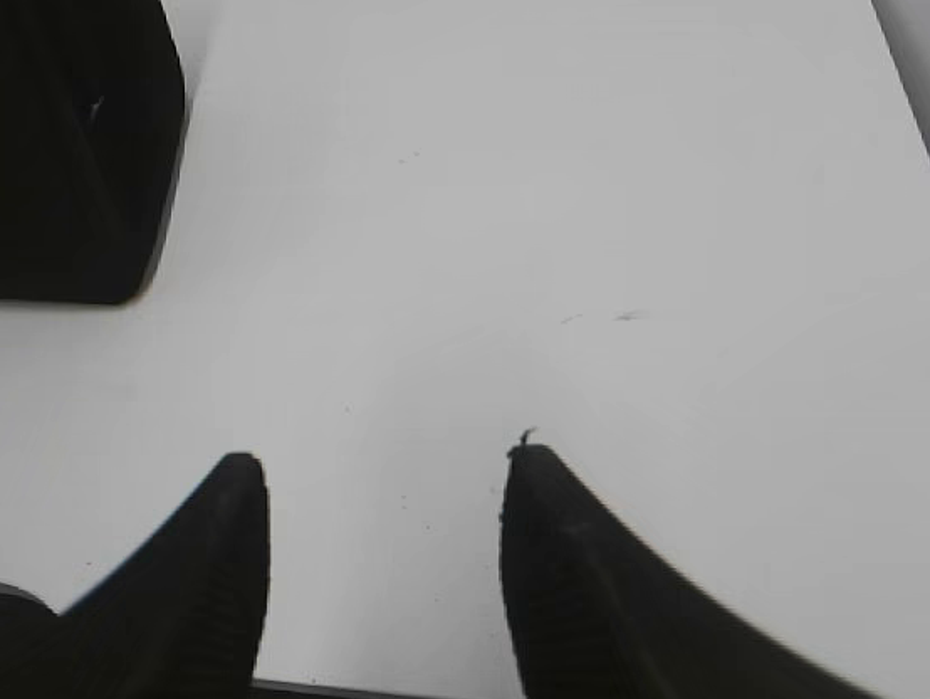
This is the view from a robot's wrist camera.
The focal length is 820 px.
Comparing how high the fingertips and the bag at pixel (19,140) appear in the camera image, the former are lower.
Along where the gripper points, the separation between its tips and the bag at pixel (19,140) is 23.4 cm.
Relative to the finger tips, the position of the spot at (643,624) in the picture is lower.
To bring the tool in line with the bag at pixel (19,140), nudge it left.
